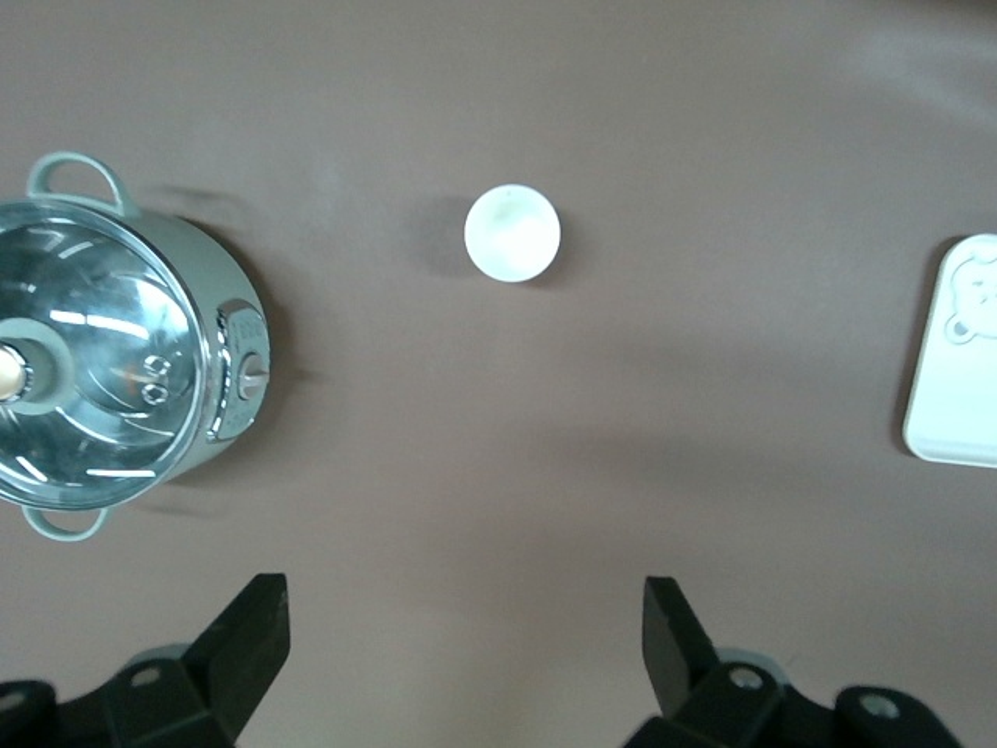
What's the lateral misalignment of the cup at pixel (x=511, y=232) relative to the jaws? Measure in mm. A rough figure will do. Right: 17 mm.
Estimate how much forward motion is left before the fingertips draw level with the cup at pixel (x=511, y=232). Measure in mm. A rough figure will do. Around 367 mm.
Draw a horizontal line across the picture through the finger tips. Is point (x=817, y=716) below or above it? Below.
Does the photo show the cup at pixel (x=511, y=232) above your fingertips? Yes.
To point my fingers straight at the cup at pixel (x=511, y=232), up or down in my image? Up.
